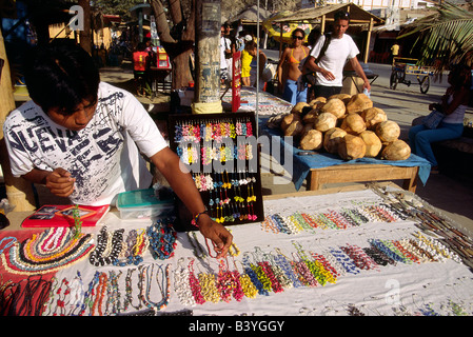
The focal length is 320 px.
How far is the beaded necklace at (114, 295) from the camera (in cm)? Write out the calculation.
Edges: (115, 271), (112, 314)
True size ≈ 18.0 cm
Size in pixels = sqrt((115 - 112)^2 + (314 - 271)^2) = 43 px
Depth = focal length * true size / size in pixels = 320 * 18.0 / 43 = 134.0 cm
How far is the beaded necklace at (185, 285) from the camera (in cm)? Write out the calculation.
Edges: (179, 258), (186, 306)
True size ≈ 21.0 cm
Size in pixels = sqrt((186 - 179)^2 + (306 - 258)^2) = 49 px
Depth = focal length * true size / size in pixels = 320 * 21.0 / 49 = 137.1 cm
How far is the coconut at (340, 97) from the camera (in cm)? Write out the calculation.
Edges: (330, 96), (349, 101)
True size ≈ 21.2 cm
Size in pixels = sqrt((349 - 330)^2 + (101 - 96)^2) = 20 px
Depth = focal length * true size / size in pixels = 320 * 21.2 / 20 = 339.2 cm
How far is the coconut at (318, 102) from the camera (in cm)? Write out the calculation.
Edges: (308, 104), (326, 100)
True size ≈ 21.5 cm
Size in pixels = sqrt((326 - 308)^2 + (104 - 100)^2) = 18 px
Depth = focal length * true size / size in pixels = 320 * 21.5 / 18 = 382.2 cm
